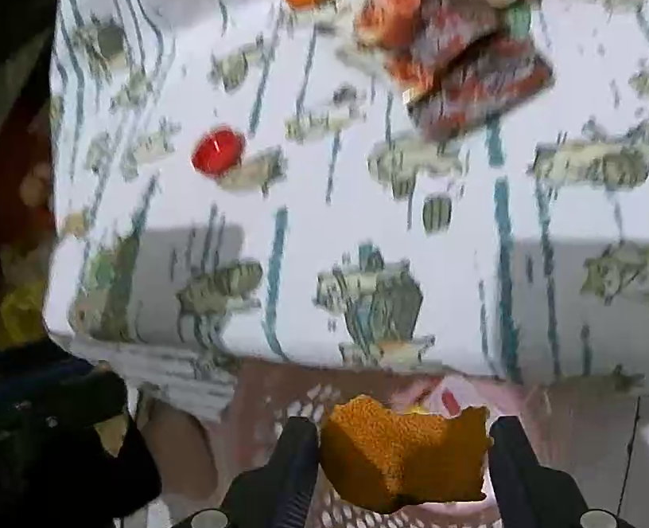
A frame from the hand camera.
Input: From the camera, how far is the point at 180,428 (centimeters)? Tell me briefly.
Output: Seen from the camera, the point at 180,428 lies at a depth of 54.5 centimeters.
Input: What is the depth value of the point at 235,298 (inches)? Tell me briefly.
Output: The point at 235,298 appears at a camera distance of 9.3 inches.
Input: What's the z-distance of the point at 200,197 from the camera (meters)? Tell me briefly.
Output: The range from the camera to the point at 200,197 is 0.271 meters.
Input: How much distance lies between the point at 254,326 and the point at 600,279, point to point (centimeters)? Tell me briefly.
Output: The estimated distance from the point at 600,279 to the point at 254,326 is 15.2 centimeters.
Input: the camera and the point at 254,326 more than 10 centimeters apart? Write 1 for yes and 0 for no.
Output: 1
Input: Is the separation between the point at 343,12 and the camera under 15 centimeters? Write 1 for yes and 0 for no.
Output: 0
